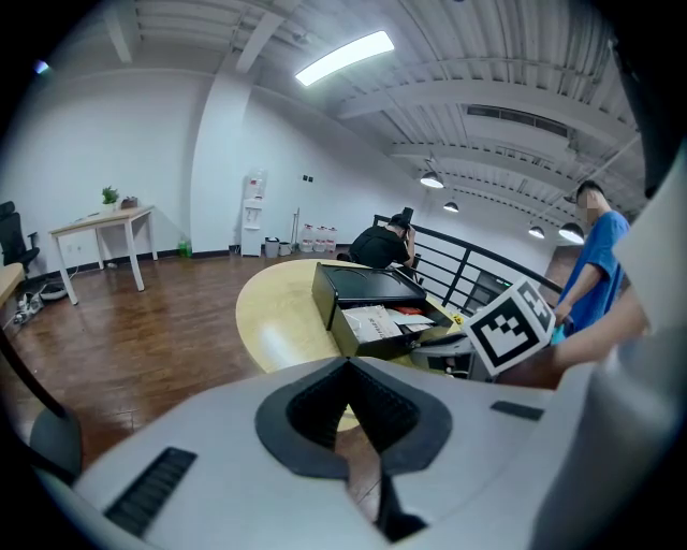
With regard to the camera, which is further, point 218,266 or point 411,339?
point 218,266

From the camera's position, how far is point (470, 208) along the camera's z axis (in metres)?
4.36

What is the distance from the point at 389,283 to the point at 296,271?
0.30m

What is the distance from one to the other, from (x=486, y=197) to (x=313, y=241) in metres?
5.58

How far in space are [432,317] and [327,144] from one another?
3379mm

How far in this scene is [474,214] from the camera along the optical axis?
430.5 cm

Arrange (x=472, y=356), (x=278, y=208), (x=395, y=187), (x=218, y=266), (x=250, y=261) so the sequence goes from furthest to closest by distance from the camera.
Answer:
1. (x=395, y=187)
2. (x=278, y=208)
3. (x=250, y=261)
4. (x=218, y=266)
5. (x=472, y=356)

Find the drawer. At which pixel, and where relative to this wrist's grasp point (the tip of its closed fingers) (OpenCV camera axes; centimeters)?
[386, 328], offset (6.0, 3.2, 14.9)

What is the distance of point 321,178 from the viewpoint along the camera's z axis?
2.76m

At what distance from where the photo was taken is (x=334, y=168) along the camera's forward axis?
111.07 inches

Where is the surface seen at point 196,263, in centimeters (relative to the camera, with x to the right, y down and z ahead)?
(-194.3, -17.4, 167.2)

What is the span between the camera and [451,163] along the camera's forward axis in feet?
10.71

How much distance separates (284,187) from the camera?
240.7 centimetres

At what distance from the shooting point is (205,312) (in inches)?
42.43

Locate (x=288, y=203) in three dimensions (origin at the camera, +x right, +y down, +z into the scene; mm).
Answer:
(-998, -1269, 2570)

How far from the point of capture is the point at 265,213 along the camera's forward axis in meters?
2.38

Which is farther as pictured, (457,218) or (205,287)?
(457,218)

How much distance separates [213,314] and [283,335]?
4.250 ft
